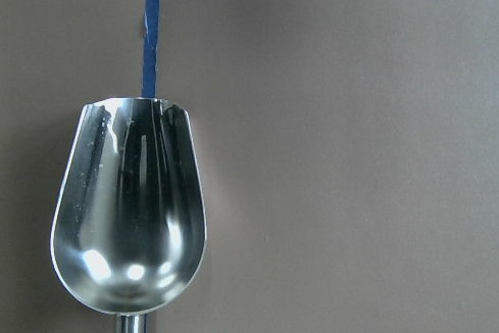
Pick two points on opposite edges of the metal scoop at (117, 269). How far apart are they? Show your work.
Real span ≈ 8.8 cm
Edge pixels: (51, 253), (184, 286)
Span in the image = √((184 - 51)² + (286 - 253)²) = 137 px
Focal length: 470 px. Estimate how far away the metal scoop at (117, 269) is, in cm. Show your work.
Depth = focal length × real span / span in the image = 470 × 8.8 / 137 = 30.2 cm
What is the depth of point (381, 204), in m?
0.347
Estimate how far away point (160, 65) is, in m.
0.342
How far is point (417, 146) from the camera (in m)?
0.346
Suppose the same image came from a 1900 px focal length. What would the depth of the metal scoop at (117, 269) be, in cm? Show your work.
Depth = focal length × real span / span in the image = 1900 × 8.8 / 137 = 122.0 cm
